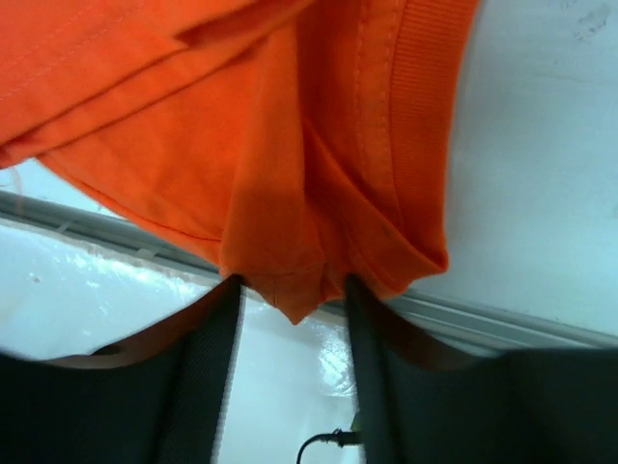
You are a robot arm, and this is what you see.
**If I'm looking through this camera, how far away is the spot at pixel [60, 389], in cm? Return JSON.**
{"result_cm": 4.5}

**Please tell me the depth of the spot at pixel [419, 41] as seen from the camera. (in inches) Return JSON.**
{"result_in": 3.5}

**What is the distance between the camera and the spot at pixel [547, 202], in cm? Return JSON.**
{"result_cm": 11.2}

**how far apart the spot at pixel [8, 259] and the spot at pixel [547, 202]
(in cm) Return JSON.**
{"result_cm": 28.4}

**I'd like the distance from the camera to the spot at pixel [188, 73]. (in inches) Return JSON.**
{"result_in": 4.3}

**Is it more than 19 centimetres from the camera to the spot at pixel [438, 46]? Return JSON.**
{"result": false}

